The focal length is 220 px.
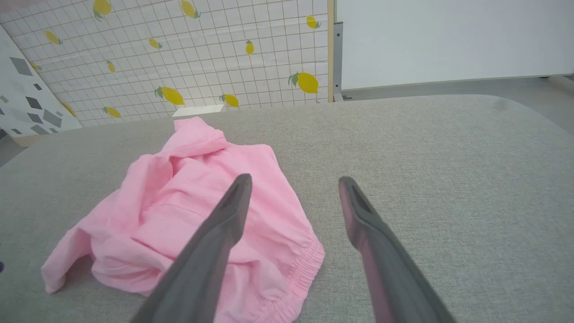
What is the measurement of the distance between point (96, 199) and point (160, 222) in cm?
17.4

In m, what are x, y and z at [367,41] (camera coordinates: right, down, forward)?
(0.324, -0.470, 0.860)

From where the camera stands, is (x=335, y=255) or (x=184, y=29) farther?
(x=184, y=29)

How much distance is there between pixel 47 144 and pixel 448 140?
70.9 cm

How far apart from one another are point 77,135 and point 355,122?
54.1 centimetres

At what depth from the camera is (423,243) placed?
0.626 ft

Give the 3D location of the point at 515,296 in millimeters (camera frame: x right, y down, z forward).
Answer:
(168, 99, 150)

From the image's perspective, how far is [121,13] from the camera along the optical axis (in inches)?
27.68

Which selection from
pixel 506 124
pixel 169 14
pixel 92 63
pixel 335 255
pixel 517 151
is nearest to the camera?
pixel 335 255

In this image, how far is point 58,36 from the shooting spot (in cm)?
75.6

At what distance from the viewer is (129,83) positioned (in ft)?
2.859

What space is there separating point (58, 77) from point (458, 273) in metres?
1.351

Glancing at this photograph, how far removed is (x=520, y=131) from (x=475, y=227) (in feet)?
0.640

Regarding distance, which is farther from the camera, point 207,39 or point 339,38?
point 339,38

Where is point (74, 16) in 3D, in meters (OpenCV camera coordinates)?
(-0.721, -0.496, 0.711)

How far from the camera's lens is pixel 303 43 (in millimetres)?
728

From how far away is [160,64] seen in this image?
0.812 meters

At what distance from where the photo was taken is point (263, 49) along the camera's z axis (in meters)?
0.750

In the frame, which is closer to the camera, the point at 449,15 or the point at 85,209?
the point at 85,209

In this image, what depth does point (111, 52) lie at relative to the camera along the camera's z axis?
2.597ft

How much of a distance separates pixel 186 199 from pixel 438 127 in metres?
0.330

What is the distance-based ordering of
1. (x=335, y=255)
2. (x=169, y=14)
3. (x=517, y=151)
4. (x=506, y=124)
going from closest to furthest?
(x=335, y=255) → (x=517, y=151) → (x=506, y=124) → (x=169, y=14)

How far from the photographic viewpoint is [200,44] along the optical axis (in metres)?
0.755
